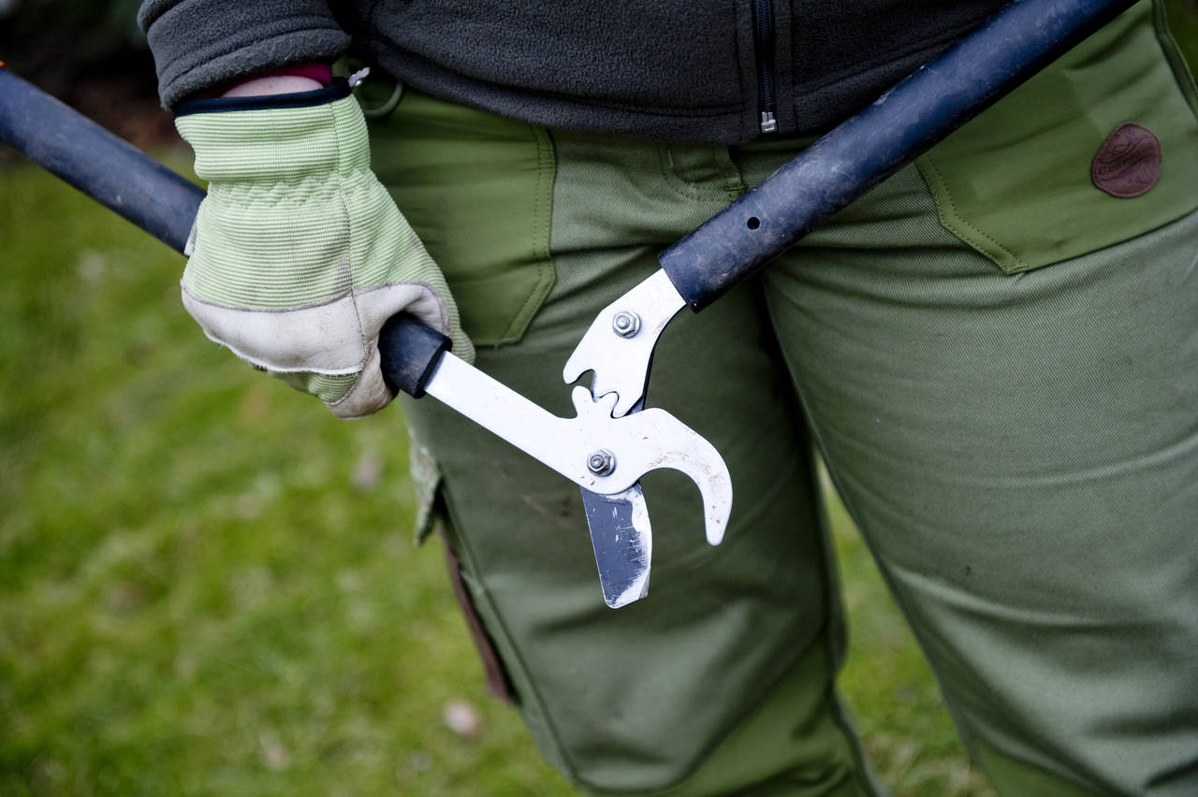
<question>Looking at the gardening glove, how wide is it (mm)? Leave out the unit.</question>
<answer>118</answer>
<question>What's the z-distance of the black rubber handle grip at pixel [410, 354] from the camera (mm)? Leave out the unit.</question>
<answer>853</answer>
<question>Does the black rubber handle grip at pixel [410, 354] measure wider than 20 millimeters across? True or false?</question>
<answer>true</answer>
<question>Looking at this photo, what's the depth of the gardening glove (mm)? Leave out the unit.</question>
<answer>832</answer>
